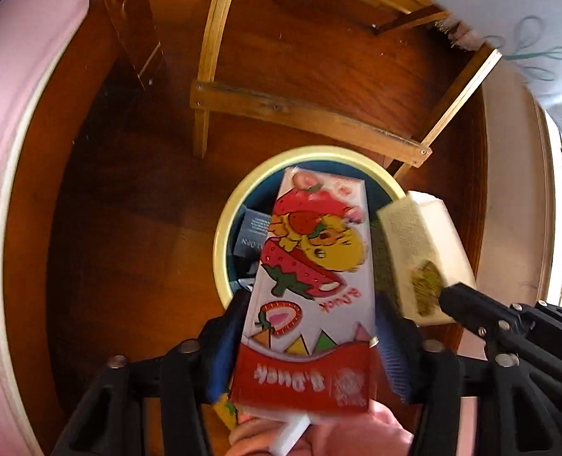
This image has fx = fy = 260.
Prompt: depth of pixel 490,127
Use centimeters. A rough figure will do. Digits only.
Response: 60

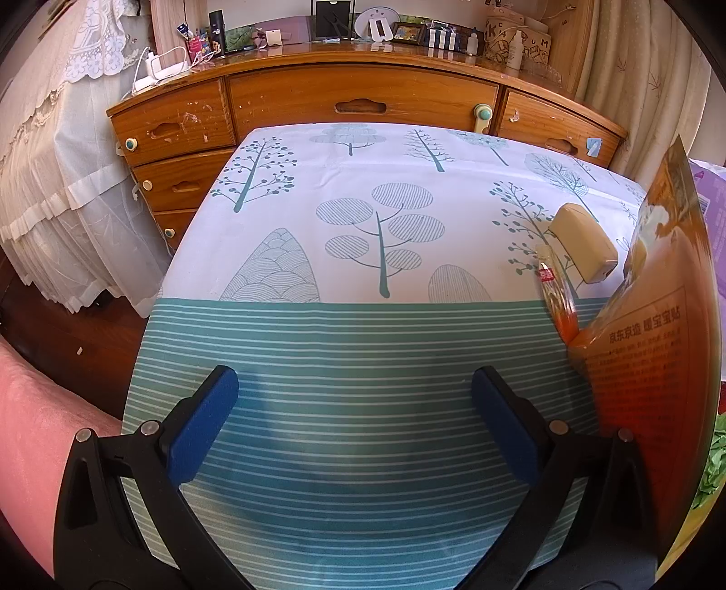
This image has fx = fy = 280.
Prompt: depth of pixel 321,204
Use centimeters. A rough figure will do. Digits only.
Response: 19

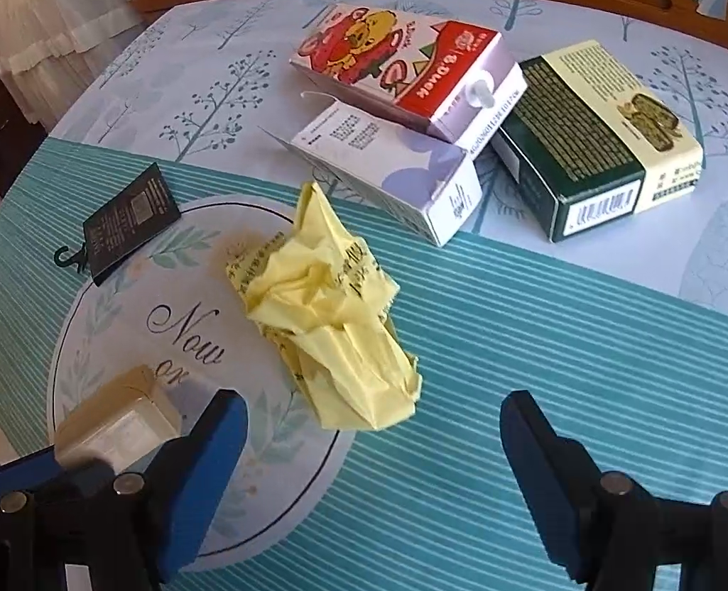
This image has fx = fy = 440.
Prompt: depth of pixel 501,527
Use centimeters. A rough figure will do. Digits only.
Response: 14

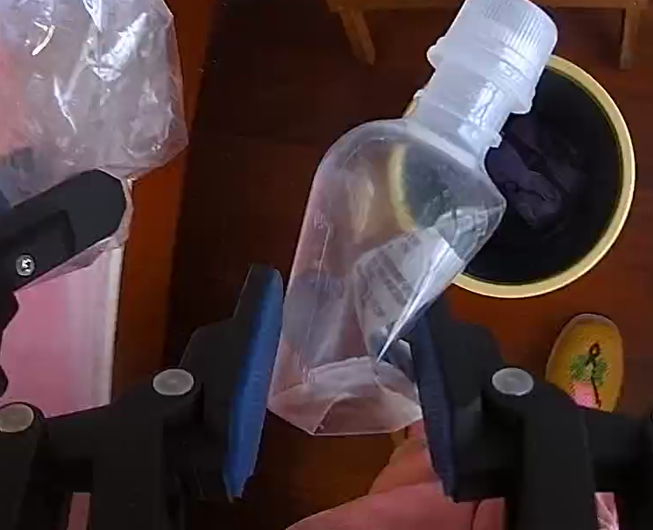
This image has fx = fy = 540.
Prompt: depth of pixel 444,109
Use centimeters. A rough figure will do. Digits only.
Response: 12

